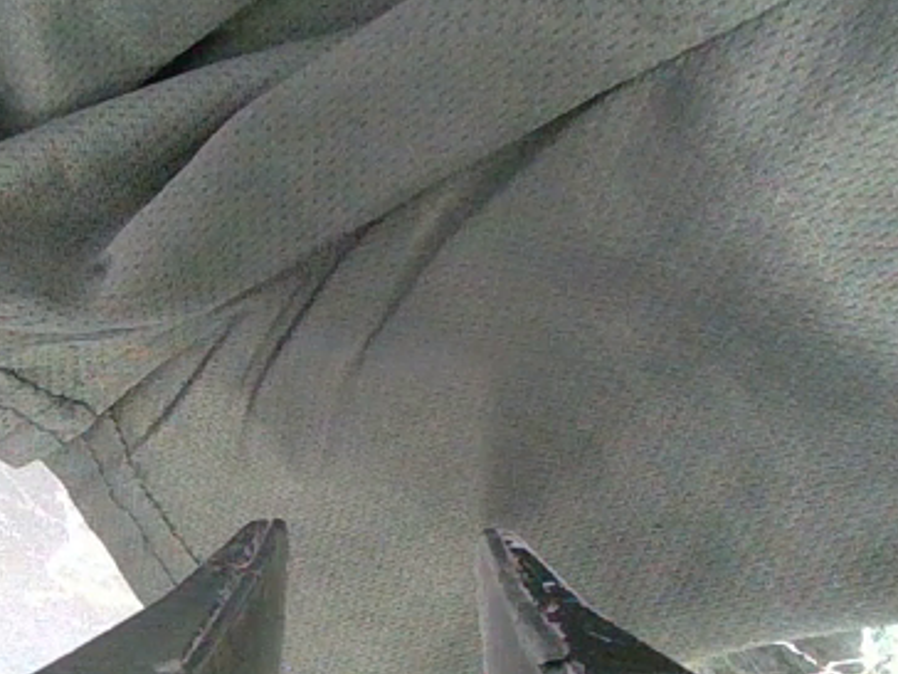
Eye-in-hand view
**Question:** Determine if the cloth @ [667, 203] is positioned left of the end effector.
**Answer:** Nope

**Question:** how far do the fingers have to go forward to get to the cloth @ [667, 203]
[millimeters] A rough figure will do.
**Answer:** Around 13mm

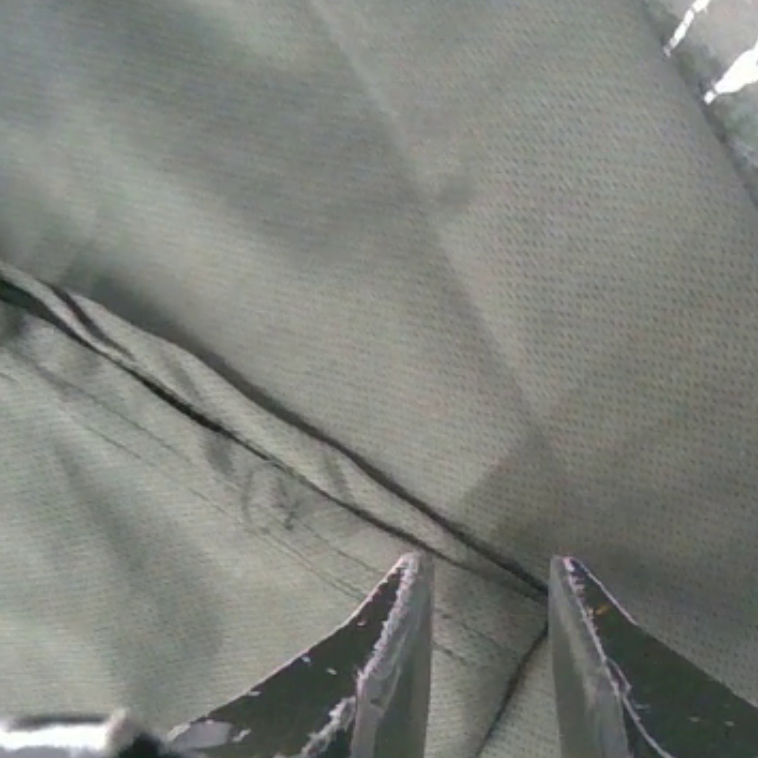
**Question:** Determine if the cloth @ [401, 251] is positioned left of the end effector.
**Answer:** Yep

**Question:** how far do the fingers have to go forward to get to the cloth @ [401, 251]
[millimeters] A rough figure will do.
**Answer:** Around 57mm

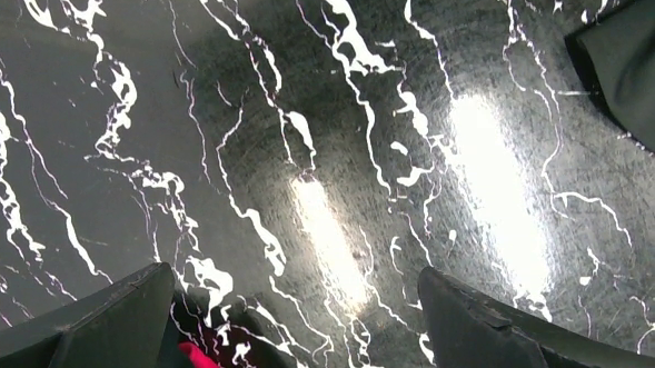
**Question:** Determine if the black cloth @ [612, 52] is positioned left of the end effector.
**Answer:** Nope

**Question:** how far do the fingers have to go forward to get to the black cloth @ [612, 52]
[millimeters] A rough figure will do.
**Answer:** Around 148mm

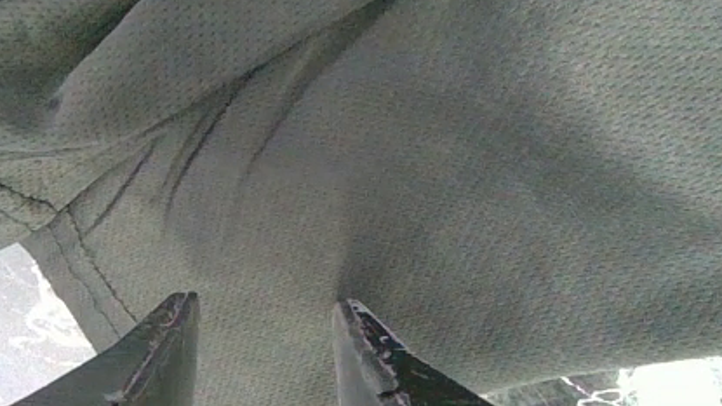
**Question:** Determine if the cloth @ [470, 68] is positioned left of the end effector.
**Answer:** Nope

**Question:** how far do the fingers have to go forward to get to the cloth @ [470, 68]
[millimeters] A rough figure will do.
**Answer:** Around 11mm

